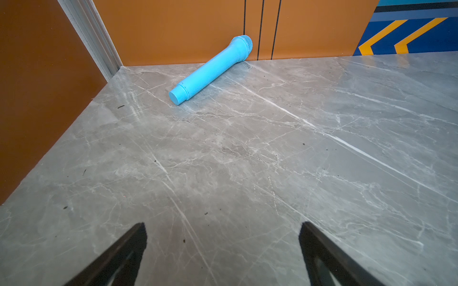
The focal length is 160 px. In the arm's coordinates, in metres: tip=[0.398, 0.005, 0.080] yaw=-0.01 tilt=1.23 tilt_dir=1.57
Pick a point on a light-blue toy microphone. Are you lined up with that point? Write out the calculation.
Light-blue toy microphone: at (237, 51)
Going straight down, the gripper lands at: (225, 257)
Error right in the picture ≈ 0.035 m
Error up in the picture ≈ 0.337 m
Picture right, in the arm's axes = (cos(yaw), sin(yaw)) = (cos(-0.01), sin(-0.01)) = (1.000, -0.010)
Picture up, in the arm's axes = (-sin(yaw), cos(yaw)) = (0.010, 1.000)
Move = error right × picture right + error up × picture up = 0.035 × (1.000, -0.010) + 0.337 × (0.010, 1.000) = (0.038, 0.337) m
New position = tip + move = (0.398, 0.005) + (0.038, 0.337) = (0.436, 0.342) m
Length of the move = √(0.038² + 0.337²) = 0.339 m
Lined up (within 0.02 m)? 0.339 ≥ 0.02, so no
